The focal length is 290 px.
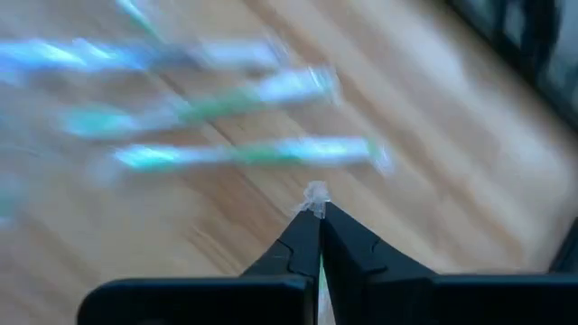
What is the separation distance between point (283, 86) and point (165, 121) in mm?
82

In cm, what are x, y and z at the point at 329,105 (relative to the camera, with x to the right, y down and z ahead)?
(2.5, -4.1, 21.4)

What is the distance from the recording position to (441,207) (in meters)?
0.21

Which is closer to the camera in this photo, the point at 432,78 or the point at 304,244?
the point at 304,244

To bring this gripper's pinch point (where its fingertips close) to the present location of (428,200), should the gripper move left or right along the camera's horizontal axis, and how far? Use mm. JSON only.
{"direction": "right", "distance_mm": 88}

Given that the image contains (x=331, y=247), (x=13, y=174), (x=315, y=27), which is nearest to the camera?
(x=331, y=247)

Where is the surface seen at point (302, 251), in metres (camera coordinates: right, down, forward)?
(0.002, 0.021, 0.068)

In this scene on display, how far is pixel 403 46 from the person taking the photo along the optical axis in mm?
233

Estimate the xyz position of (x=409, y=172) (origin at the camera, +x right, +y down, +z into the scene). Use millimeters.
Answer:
(84, 8, 215)

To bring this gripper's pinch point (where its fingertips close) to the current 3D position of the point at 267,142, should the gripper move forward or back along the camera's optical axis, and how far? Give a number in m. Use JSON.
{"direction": "forward", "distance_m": 0.093}

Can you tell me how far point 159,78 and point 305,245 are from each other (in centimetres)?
17.7

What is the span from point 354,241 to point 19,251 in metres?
0.20

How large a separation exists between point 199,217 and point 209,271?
0.114 ft

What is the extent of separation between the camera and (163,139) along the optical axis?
0.19 m

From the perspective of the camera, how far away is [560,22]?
0.755 ft

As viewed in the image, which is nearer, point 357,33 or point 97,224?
point 97,224

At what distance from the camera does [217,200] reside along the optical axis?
0.19 m

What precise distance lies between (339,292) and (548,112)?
27.5 cm

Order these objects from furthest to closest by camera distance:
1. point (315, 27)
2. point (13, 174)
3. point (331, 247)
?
point (315, 27) > point (13, 174) > point (331, 247)

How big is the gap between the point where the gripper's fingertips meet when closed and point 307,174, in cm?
9.5

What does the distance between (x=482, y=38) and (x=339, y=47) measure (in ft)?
0.42

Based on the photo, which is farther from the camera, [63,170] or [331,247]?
[63,170]

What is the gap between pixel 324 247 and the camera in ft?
0.29

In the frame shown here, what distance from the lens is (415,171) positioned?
0.22 m

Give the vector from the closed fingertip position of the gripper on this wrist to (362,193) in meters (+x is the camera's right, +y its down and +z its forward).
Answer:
(0.037, 0.004, 0.098)

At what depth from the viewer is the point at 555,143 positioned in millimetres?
241

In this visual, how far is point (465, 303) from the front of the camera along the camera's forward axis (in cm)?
3.5
